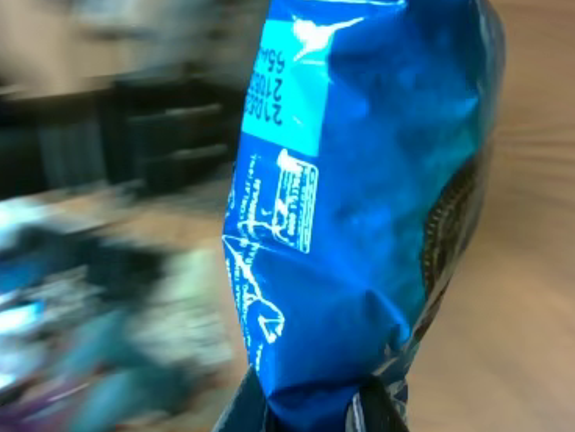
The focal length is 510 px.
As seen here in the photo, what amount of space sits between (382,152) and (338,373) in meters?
0.035

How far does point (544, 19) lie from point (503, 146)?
5.03 inches

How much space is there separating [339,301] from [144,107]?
216mm

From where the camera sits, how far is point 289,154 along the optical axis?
79 millimetres

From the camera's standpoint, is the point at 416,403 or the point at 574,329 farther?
the point at 416,403

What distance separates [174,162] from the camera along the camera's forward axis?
27.4 centimetres

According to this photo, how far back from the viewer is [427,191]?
0.264 feet

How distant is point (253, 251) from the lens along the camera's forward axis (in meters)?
0.082

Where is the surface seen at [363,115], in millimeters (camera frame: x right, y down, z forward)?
(11, -15, 75)

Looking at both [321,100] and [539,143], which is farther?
[539,143]

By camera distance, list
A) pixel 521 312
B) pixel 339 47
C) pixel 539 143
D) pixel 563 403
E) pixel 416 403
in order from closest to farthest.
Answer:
pixel 339 47
pixel 563 403
pixel 521 312
pixel 539 143
pixel 416 403

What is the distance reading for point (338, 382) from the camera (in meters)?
0.080

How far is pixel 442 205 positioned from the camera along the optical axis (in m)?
0.083

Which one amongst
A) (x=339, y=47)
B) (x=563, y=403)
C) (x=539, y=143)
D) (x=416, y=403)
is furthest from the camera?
(x=416, y=403)

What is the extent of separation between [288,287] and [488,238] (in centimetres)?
41.9

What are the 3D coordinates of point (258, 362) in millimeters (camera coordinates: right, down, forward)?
(-4, 23, 80)

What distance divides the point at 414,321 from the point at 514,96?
456mm

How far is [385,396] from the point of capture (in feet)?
0.252

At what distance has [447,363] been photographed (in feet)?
1.508

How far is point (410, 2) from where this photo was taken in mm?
75

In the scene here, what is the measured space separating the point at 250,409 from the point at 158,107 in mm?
219

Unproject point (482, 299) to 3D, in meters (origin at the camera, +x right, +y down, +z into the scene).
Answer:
(0.173, 0.074, 0.444)

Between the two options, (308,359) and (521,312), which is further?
(521,312)
